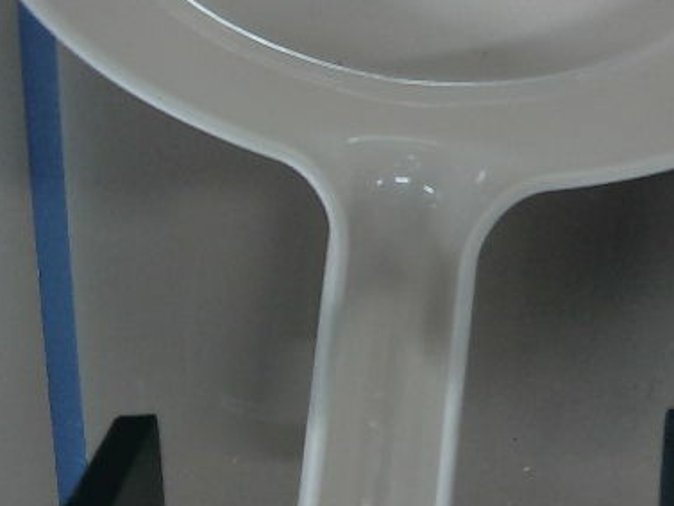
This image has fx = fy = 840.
- Point [213, 65] — depth (millimeters)?
- In camera coordinates, point [213, 65] has a depth of 204 mm.
- Point [195, 399] — depth (millimeters)?
- In camera coordinates, point [195, 399] has a depth of 256 mm.
- Point [340, 419] — depth (millimeters)?
- In camera coordinates, point [340, 419] has a depth of 186 mm.
- Point [13, 42] — depth (millimeters)?
- In camera coordinates, point [13, 42] has a depth of 226 mm.
- Point [6, 315] — depth (millimeters)?
- In camera coordinates, point [6, 315] has a depth of 250 mm.
- Point [349, 342] — depth (millimeters)?
- In camera coordinates, point [349, 342] has a depth of 184 mm.
